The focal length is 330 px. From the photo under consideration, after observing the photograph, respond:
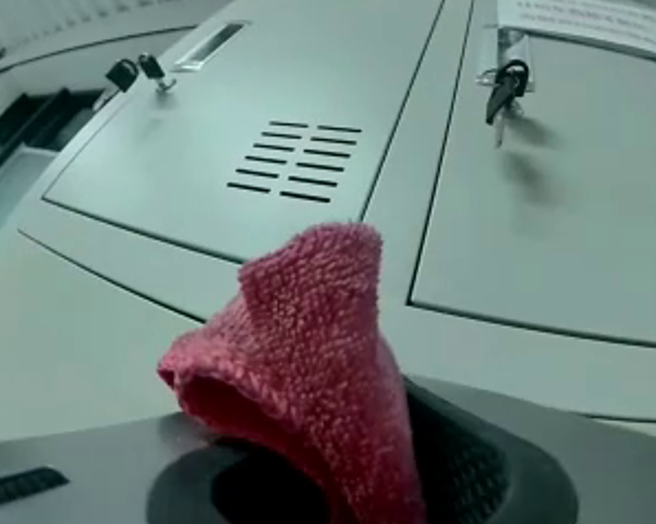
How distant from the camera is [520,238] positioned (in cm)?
13.4

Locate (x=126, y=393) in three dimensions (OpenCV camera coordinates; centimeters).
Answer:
(-9.1, 6.0, 13.9)

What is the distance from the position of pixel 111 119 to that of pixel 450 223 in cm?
30.4

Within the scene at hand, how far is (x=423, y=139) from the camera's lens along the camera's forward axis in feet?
0.573

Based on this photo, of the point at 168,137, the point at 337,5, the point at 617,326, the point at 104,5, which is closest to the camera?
the point at 617,326

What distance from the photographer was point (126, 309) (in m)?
0.160

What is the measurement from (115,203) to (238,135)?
0.094 metres

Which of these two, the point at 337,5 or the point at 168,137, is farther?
the point at 337,5

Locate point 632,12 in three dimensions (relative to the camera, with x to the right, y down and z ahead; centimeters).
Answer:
(33.6, -27.4, 21.4)

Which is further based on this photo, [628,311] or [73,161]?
[73,161]

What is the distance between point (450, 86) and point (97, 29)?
2639 millimetres

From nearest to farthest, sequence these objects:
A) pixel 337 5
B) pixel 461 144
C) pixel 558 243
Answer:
1. pixel 558 243
2. pixel 461 144
3. pixel 337 5

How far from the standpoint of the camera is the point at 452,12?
25.5 centimetres

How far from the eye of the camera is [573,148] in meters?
0.150

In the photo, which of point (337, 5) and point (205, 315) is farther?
point (337, 5)

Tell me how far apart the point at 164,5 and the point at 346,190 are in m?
2.223

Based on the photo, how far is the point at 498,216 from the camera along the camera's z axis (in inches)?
5.58

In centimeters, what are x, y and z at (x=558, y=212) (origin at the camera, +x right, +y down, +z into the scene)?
(11.0, -2.2, 13.5)

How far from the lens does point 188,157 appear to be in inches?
8.25

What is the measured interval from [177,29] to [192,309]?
1868mm

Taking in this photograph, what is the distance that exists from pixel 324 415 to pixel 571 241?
13.3 centimetres

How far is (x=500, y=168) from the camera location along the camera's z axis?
0.507ft

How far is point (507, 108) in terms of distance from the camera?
0.172 metres
